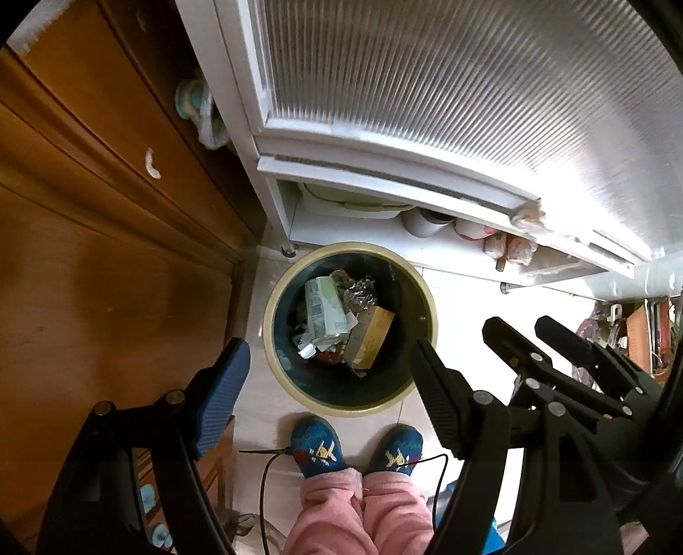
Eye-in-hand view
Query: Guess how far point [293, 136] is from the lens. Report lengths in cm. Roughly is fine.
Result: 16 centimetres, roughly.
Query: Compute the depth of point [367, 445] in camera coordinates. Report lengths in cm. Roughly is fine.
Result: 60 centimetres or so.
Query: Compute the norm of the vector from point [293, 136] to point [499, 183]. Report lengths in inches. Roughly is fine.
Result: My estimate is 6 inches.
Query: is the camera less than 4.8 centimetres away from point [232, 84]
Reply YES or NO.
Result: NO
